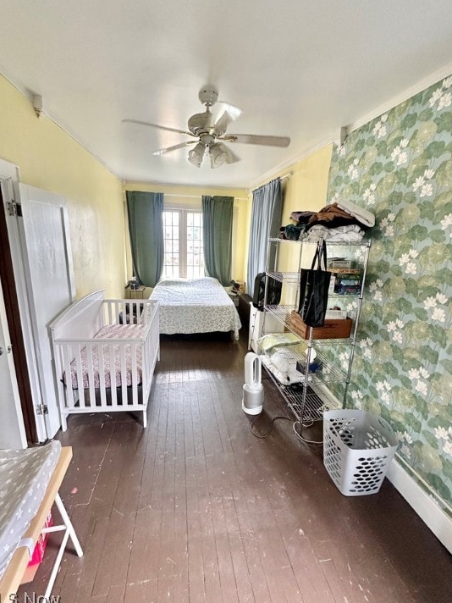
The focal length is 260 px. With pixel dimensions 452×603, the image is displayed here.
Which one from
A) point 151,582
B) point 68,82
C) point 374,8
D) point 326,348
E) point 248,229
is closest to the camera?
point 374,8

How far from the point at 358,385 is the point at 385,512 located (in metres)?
0.77

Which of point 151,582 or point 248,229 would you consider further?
point 248,229

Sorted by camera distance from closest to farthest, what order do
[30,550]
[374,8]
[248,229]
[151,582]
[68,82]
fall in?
[30,550] → [374,8] → [151,582] → [68,82] → [248,229]

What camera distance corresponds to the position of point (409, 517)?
158 centimetres

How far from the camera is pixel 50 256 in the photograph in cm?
191

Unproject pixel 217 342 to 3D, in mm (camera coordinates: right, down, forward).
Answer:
(-126, 601, 3855)

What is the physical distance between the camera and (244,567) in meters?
1.30

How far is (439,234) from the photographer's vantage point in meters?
1.42

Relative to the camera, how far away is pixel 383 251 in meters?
1.79

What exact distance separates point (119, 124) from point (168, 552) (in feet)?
9.71

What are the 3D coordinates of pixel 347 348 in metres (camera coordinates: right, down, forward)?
(1.01, 0.39, 2.21)

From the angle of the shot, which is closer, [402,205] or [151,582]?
[151,582]

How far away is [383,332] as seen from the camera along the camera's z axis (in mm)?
1808

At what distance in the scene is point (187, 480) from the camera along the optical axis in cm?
172

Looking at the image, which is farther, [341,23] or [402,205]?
[402,205]

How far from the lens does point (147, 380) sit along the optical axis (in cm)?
225

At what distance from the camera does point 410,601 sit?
1221 millimetres

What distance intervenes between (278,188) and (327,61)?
202 cm

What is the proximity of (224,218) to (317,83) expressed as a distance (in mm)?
3669

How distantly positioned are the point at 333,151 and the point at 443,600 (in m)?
2.88

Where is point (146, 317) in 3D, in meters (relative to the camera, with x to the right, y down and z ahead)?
(-0.95, 0.18, 3.04)

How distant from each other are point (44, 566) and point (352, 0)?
2.80 meters
